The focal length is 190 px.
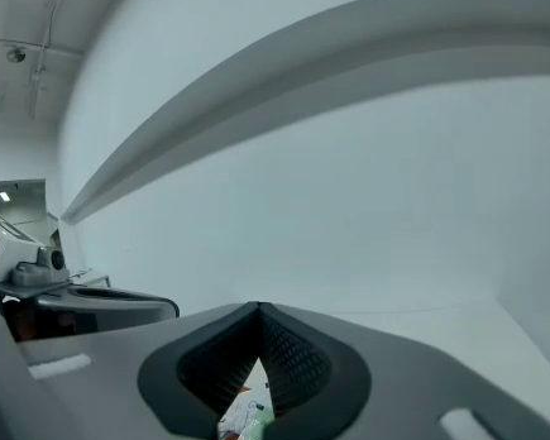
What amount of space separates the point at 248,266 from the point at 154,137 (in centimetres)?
66.8

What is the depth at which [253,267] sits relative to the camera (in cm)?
62.8

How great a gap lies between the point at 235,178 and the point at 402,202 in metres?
0.489

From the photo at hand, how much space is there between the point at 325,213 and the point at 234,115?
43.2 centimetres

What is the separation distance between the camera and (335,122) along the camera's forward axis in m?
0.455

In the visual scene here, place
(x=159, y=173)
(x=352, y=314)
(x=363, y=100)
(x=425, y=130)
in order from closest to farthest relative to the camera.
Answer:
(x=425, y=130)
(x=363, y=100)
(x=352, y=314)
(x=159, y=173)

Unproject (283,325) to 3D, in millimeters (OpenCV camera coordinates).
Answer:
(4, 49, 84)

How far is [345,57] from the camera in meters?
0.407

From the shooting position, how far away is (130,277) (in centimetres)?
109.5

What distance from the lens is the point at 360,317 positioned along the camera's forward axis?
1.617 feet

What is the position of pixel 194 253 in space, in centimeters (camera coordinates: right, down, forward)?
(-33.3, 14.1, 74.6)

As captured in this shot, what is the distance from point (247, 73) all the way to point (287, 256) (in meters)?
0.551

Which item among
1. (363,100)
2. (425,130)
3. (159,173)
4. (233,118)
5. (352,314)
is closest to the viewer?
(425,130)

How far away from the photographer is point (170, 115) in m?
0.571

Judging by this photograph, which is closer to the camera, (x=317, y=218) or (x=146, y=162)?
(x=317, y=218)

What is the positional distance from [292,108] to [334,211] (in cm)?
31.8

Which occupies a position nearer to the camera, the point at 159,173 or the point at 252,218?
the point at 252,218

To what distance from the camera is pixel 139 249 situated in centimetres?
96.3

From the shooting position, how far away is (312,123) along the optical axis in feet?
1.576

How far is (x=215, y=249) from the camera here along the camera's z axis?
0.689 m

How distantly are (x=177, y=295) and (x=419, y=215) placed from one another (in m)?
1.019

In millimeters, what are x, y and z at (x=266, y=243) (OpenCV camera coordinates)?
(-28, 73, 594)
